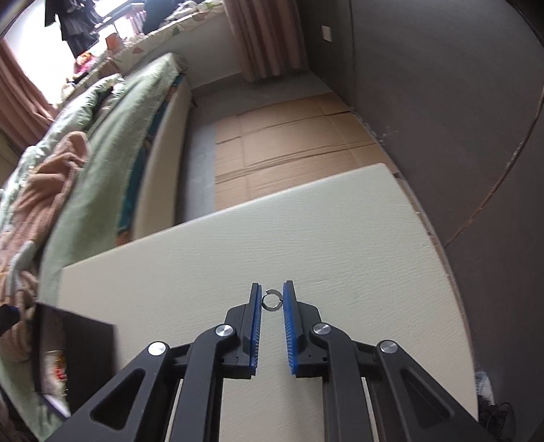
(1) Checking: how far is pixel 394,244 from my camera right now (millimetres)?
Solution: 144 millimetres
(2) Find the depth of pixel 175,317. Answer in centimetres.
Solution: 15.3 centimetres
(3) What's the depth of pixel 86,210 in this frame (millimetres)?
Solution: 310 millimetres
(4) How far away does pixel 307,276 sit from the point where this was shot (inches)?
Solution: 5.9 inches
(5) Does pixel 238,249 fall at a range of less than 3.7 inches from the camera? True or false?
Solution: false
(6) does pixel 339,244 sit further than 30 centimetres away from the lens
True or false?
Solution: false
